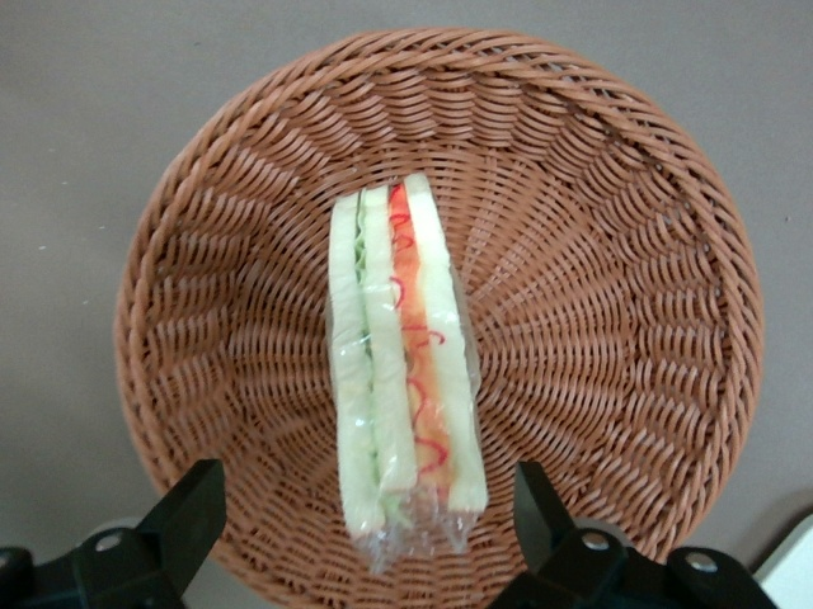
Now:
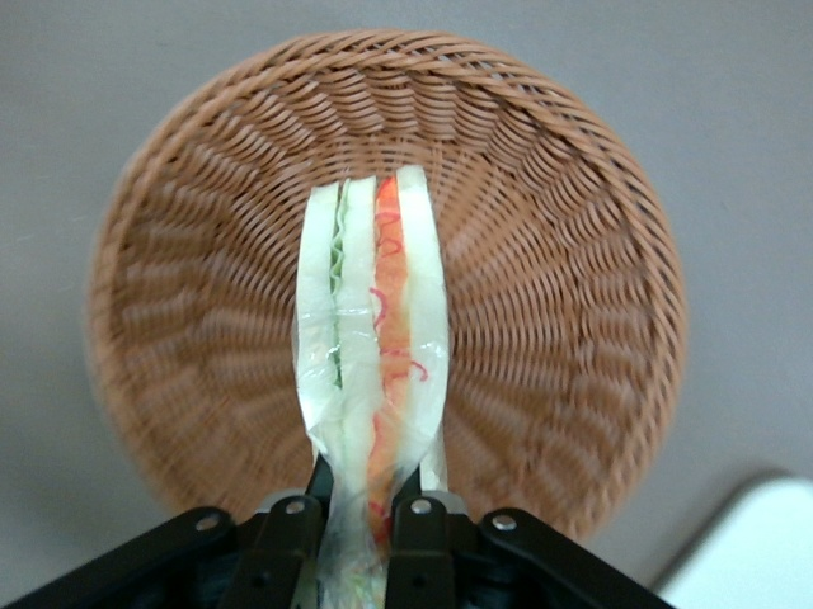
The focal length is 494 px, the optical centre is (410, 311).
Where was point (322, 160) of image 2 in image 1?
[368, 167]
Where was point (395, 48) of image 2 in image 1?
[460, 48]
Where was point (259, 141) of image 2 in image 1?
[304, 146]
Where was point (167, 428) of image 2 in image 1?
[201, 449]
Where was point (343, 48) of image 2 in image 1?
[404, 48]
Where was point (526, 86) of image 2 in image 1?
[598, 90]
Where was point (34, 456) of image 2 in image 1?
[53, 475]
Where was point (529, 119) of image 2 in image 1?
[599, 125]
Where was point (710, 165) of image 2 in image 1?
[774, 174]
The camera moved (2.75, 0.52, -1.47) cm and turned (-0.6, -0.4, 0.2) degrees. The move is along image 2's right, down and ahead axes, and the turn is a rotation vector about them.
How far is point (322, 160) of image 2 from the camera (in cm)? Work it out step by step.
In image 1: (368, 167)
Lens distortion: small
Without the rotation = (368, 167) rotated by (0.6, 0.4, -0.2) degrees = (371, 162)
Shift in x = 371 - 322 = 49 px
Pixels from centre = 371 - 410 = -39 px
Depth = (focal length * move right - pixels from centre * move ahead) / shift = (494 * 2.75 - (-39) * (-1.47)) / 49 = (1358.5 - 57.33) / 49 = 1301.17 / 49 = 26.6 cm
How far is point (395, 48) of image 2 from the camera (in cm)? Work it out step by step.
In image 1: (460, 48)
Lens distortion: small
Without the rotation = (460, 48) rotated by (0.6, 0.4, -0.2) degrees = (463, 41)
Shift in x = 463 - 395 = 68 px
Pixels from centre = 463 - 410 = 53 px
Depth = (focal length * move right - pixels from centre * move ahead) / shift = (494 * 2.75 - 53 * (-1.47)) / 68 = (1358.5 - (-77.91)) / 68 = 1436.41 / 68 = 21.1 cm
